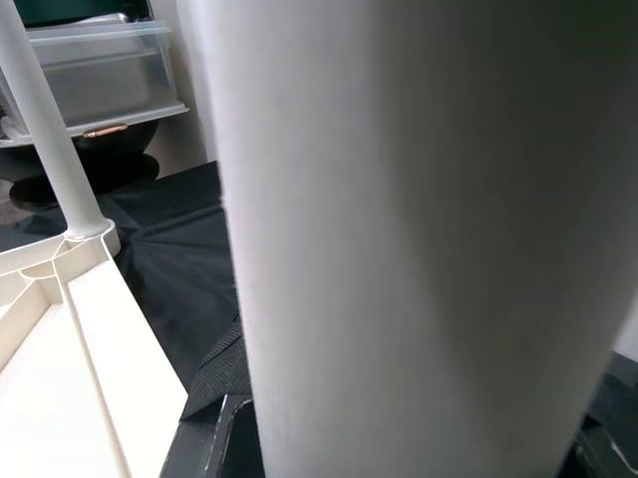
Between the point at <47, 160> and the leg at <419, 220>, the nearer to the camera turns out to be the leg at <419, 220>.
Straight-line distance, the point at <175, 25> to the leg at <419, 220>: 712 mm.
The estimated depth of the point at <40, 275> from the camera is 403 mm.
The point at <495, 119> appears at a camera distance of 38 mm.
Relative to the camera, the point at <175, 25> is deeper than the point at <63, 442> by 366 mm.
